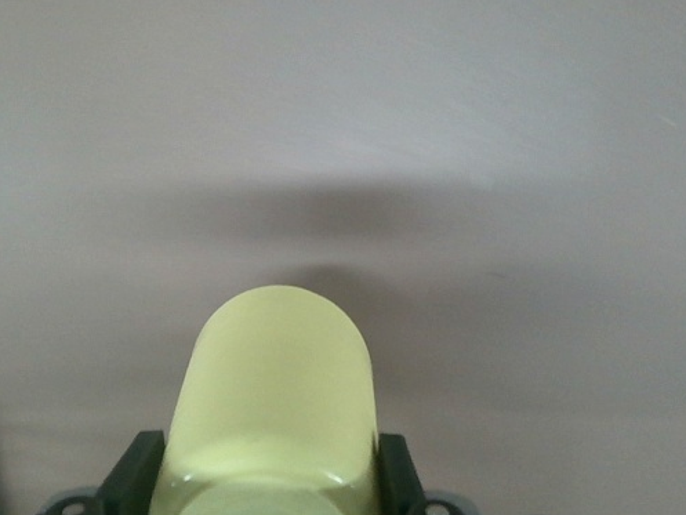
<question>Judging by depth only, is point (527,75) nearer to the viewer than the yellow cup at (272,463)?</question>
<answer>no</answer>
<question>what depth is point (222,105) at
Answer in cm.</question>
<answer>28.5 cm</answer>
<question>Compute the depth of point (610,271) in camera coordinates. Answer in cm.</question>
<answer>29.0 cm</answer>
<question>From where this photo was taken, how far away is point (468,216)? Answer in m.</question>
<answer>0.289 m</answer>
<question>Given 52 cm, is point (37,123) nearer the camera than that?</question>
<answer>yes</answer>
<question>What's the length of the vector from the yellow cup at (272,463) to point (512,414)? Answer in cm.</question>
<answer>22.7 cm</answer>
